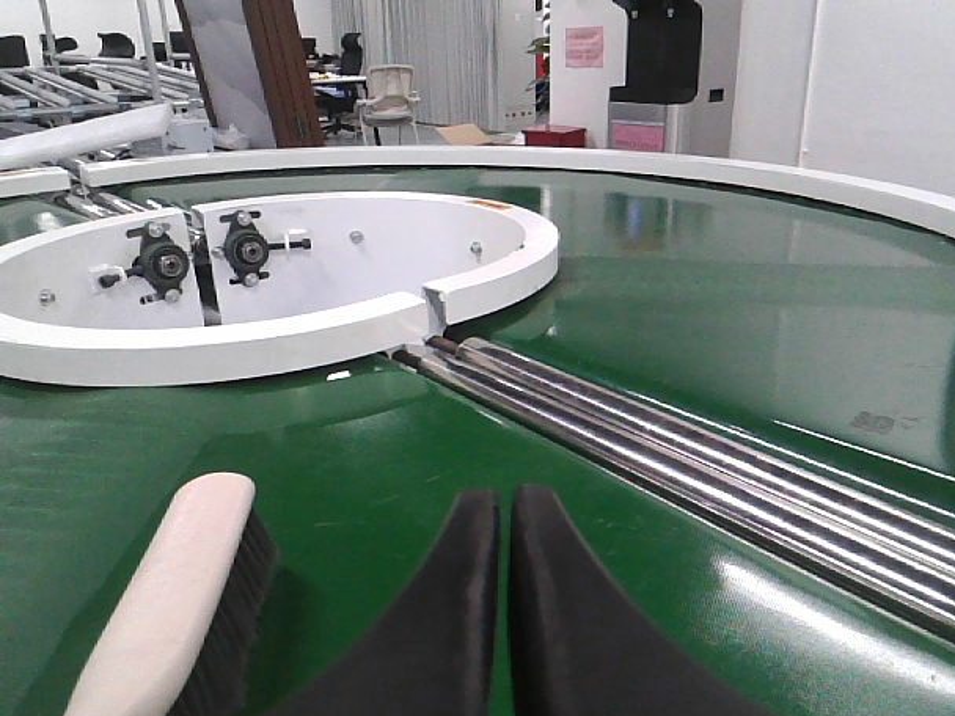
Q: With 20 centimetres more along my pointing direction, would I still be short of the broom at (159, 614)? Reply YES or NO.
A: NO
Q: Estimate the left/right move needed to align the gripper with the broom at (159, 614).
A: Close to 4.7 inches left.
